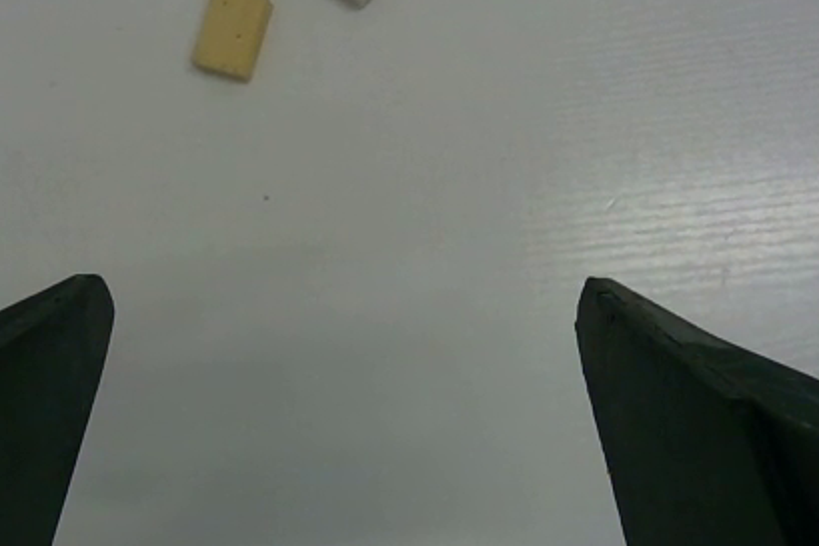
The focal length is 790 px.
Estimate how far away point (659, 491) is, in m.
0.11
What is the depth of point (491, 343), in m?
0.28
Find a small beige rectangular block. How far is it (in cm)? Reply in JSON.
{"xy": [237, 15], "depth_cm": 29.5}
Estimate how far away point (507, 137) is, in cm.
29.0
